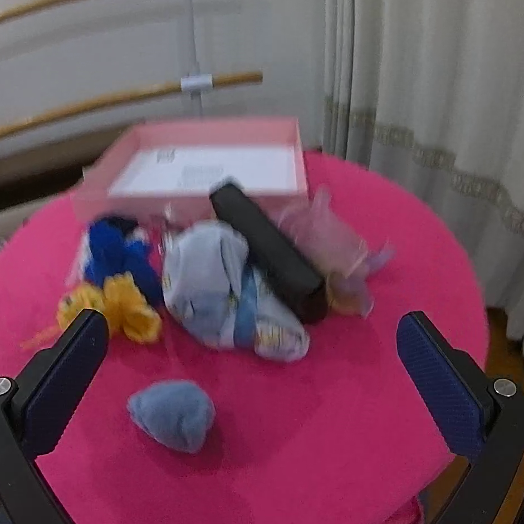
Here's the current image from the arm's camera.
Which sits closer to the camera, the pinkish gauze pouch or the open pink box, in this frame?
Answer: The pinkish gauze pouch
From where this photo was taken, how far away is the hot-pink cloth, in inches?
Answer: 7.5 inches
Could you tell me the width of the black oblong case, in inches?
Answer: 1.5 inches
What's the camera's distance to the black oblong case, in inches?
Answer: 11.1 inches
